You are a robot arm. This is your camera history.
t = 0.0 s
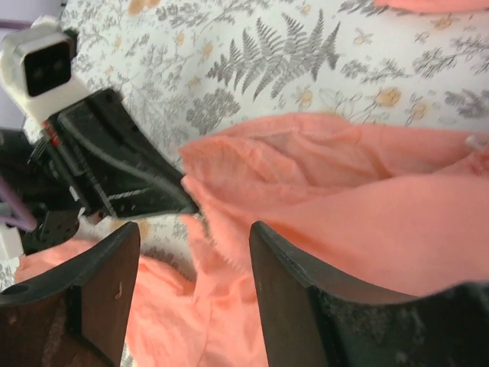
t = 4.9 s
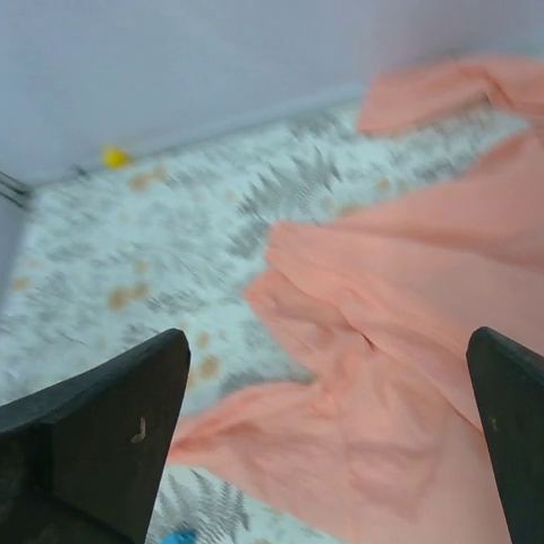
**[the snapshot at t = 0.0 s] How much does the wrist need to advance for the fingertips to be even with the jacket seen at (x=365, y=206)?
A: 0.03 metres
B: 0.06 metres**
B: 0.06 metres

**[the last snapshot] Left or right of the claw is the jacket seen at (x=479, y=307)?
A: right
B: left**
A: right

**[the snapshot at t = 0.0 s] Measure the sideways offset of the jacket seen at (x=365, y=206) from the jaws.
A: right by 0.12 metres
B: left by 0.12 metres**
A: right by 0.12 metres

